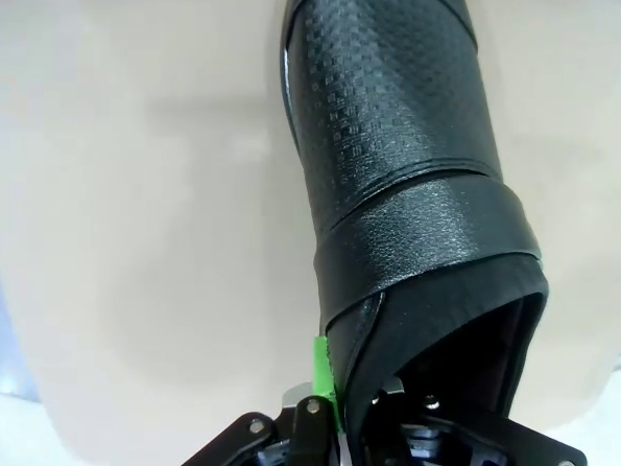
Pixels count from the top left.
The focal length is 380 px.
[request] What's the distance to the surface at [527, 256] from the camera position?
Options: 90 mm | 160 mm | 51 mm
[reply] 90 mm
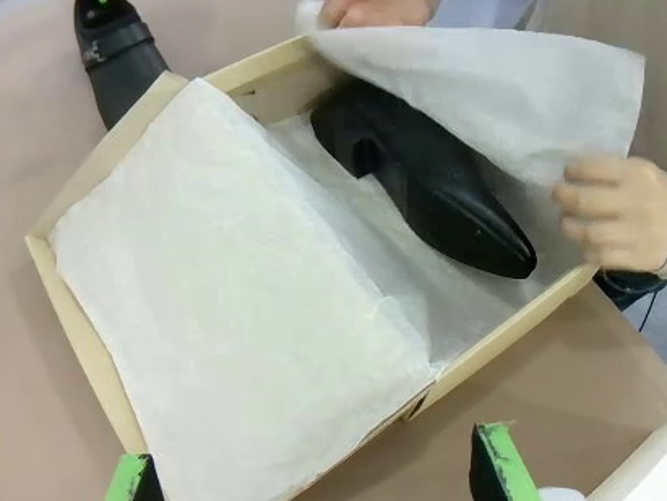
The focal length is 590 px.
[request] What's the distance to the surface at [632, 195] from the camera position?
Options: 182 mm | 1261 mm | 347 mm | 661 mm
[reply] 347 mm
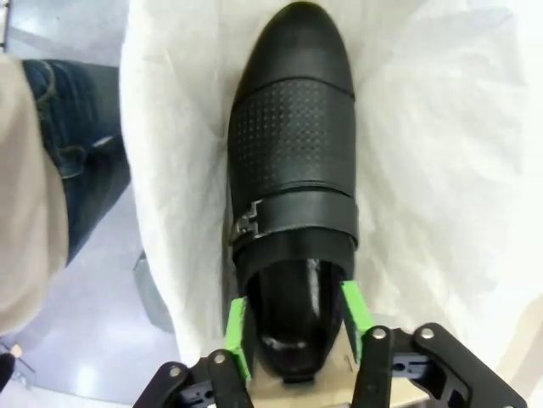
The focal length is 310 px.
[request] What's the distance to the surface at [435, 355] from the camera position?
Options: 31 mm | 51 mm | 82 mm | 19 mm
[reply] 82 mm
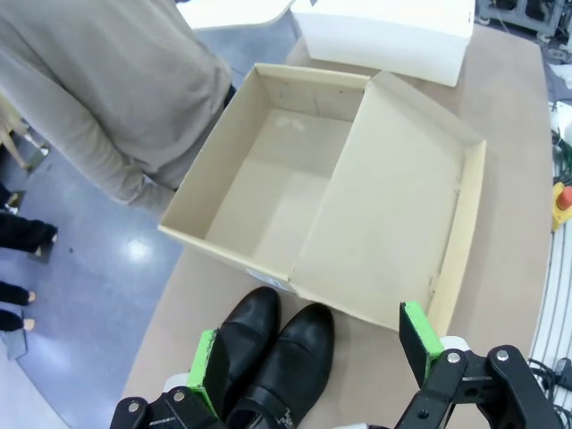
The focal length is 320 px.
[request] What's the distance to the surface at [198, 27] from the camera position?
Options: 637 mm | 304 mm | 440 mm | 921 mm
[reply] 921 mm
